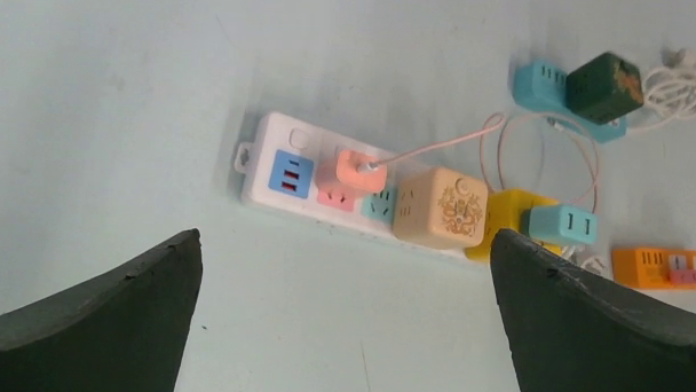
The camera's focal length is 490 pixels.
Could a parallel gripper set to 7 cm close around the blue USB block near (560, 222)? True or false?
True
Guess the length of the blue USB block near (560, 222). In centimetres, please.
Approx. 5 cm
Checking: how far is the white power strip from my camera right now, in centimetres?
Approx. 40 cm
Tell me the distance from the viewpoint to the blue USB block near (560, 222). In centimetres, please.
Approx. 38 cm
